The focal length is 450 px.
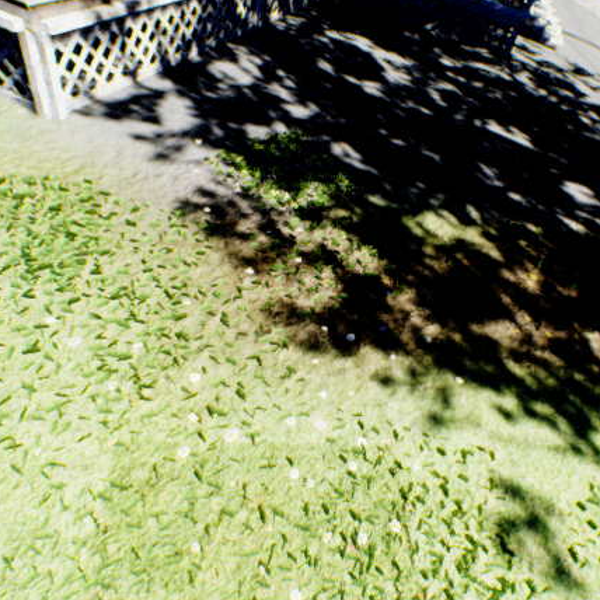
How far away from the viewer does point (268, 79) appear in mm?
7555

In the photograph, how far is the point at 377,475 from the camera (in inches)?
131

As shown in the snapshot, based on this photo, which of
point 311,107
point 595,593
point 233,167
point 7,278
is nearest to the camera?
point 595,593

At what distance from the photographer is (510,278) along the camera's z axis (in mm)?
5159

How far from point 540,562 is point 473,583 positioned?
0.58 meters

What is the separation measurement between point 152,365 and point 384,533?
211cm

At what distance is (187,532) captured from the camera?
292 cm

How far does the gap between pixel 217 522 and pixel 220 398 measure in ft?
2.87

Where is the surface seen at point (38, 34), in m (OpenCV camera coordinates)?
(-2.68, -2.78, 4.98)

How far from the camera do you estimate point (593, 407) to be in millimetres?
4062

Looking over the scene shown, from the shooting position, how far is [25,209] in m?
4.52

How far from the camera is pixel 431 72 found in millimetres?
9445

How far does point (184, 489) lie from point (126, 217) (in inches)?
111

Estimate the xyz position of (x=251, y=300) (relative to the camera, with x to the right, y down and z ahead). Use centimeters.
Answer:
(-42, 0, 428)

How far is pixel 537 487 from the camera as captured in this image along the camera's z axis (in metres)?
3.45

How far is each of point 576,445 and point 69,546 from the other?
3896mm

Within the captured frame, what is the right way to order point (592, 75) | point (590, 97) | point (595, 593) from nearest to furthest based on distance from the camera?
point (595, 593), point (590, 97), point (592, 75)

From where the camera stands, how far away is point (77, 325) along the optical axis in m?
3.82

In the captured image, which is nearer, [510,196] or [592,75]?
[510,196]

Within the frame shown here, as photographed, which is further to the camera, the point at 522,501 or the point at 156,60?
the point at 156,60

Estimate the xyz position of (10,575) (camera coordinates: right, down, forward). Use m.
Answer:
(-1.55, 1.49, 2.71)

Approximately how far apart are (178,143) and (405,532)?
197 inches
